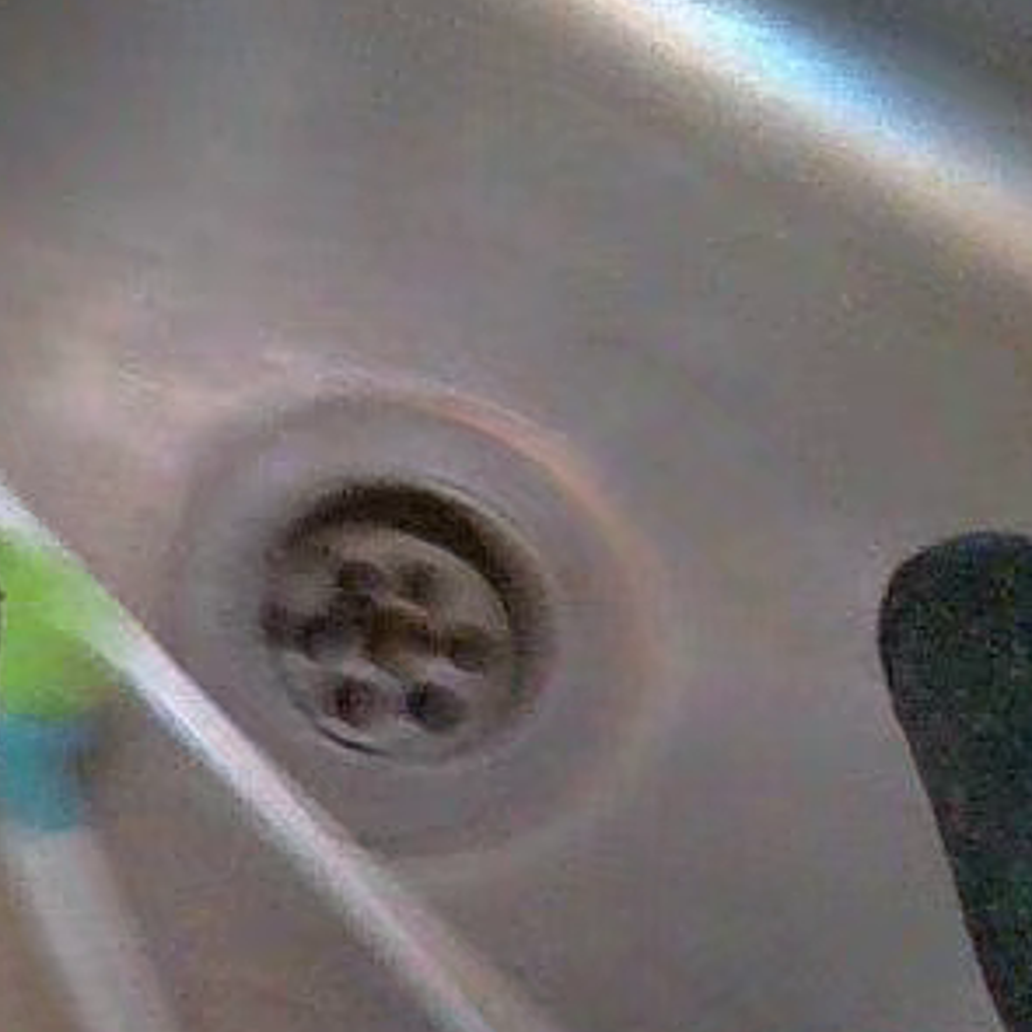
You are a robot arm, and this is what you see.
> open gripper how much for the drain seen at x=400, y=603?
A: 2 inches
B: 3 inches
A
